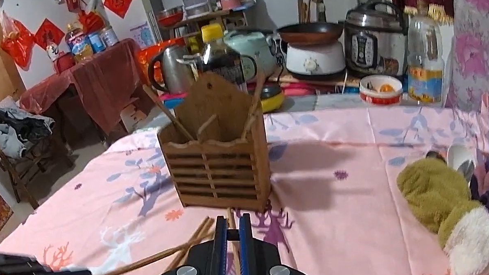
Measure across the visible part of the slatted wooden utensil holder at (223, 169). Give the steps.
True span ≈ 20.2 cm
Edges: (205, 73), (219, 207)
Span in the image = √((219 − 205)² + (207 − 73)²) = 135 px
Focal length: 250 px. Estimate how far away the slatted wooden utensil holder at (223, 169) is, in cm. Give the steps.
Distance = focal length × true span ÷ span in the image = 250 × 20.2 ÷ 135 = 37.4 cm
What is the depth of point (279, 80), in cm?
91.6
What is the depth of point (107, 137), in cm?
193.4
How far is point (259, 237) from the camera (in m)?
0.32
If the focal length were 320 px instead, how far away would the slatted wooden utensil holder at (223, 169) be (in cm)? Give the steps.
Distance = focal length × true span ÷ span in the image = 320 × 20.2 ÷ 135 = 47.9 cm
